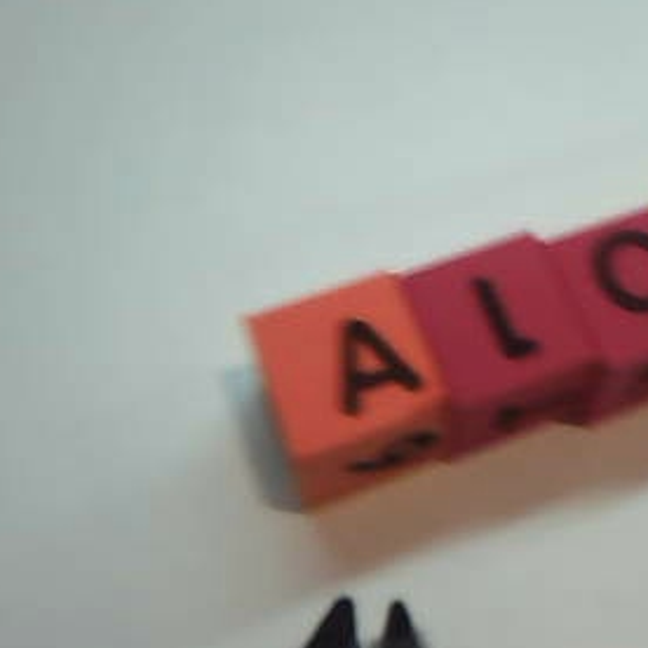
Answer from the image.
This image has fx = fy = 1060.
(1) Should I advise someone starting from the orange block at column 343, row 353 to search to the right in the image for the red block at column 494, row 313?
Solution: yes
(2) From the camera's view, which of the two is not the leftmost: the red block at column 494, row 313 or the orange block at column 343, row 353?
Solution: the red block
